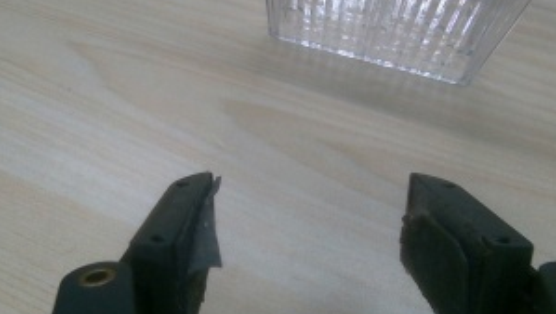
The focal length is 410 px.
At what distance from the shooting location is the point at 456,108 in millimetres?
178

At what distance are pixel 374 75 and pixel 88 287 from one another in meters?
0.16

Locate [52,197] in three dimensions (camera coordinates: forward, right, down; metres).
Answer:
(0.160, -0.090, 0.017)

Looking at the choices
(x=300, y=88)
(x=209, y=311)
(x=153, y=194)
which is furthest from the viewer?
(x=300, y=88)

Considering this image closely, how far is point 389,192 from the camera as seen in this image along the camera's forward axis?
160mm

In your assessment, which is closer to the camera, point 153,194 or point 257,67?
point 153,194

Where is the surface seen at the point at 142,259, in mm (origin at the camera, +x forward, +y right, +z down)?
(67, -23, 17)

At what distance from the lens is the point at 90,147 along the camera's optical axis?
171mm

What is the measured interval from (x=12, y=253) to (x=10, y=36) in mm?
115

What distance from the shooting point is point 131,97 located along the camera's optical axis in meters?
0.18

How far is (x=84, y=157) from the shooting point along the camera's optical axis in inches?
6.65

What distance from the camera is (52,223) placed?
15.5 centimetres

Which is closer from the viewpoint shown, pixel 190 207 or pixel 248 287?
pixel 190 207

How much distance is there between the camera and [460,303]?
73 millimetres

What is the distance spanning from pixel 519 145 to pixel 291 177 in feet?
0.32

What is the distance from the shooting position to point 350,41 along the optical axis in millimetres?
182

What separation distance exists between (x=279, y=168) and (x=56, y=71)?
0.12 meters

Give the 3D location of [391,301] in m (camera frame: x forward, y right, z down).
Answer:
(0.140, 0.040, 0.051)

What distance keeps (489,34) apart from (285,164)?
9.2 centimetres

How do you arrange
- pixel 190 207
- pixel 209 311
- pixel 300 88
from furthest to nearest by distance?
pixel 300 88
pixel 209 311
pixel 190 207

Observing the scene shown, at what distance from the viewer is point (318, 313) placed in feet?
0.46

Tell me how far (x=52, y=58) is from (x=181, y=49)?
0.06m

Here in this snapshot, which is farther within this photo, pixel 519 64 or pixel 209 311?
pixel 519 64
